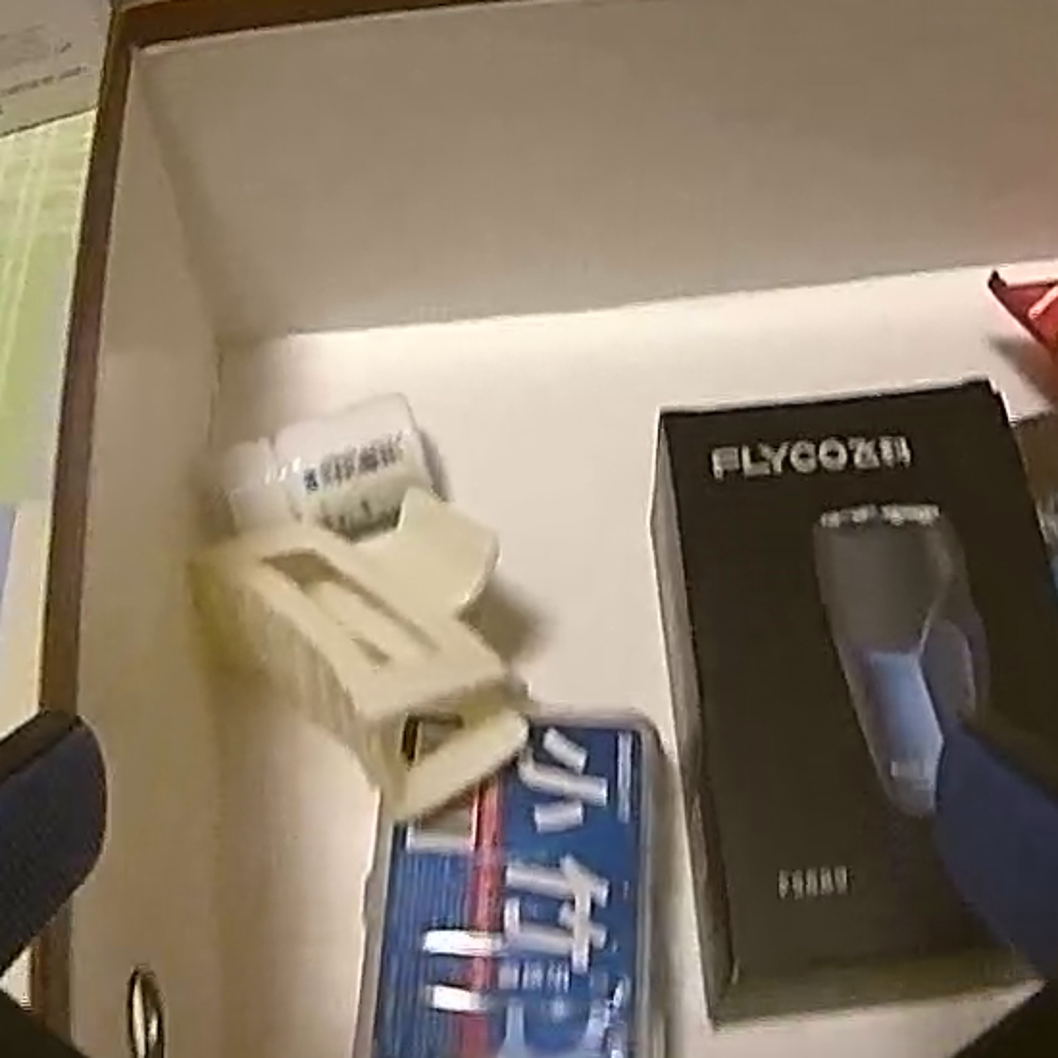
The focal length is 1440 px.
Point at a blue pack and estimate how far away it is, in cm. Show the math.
Pixel: (514, 939)
Endpoints: (377, 910), (653, 910)
Size in pixels = 653 - 377 = 276 px
True size ≈ 5.2 cm
Depth = focal length × true size / size in pixels = 1440 × 5.2 / 276 = 27.1 cm
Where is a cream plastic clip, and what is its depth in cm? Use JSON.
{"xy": [368, 622], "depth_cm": 29.1}
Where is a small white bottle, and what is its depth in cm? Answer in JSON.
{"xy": [343, 472], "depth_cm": 32.7}
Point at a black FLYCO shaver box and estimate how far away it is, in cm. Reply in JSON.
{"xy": [843, 680], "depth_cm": 26.9}
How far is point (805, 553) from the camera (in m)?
0.287
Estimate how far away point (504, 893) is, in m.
0.260
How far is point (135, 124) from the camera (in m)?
0.296
